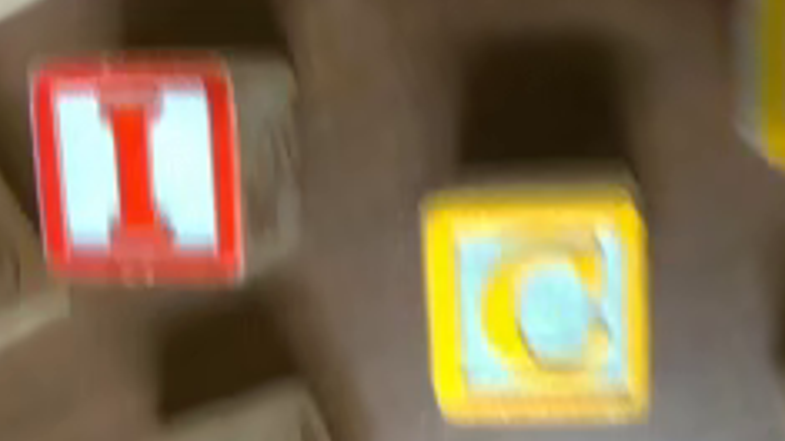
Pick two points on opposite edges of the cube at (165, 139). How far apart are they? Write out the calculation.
Real size ≈ 3.1 cm
Edges: (165, 58), (165, 282)
Size in the image = 282 − 58 = 224 px
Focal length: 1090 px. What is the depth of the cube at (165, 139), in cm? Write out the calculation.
Distance from the camera = focal length × real size ÷ size in the image = 1090 × 3.1 ÷ 224 = 15.1 cm
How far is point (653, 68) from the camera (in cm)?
16.9
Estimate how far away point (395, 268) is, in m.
0.18
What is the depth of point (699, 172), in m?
0.17
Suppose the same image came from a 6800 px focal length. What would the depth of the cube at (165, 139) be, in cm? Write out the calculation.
Distance from the camera = focal length × real size ÷ size in the image = 6800 × 3.1 ÷ 224 = 94.1 cm
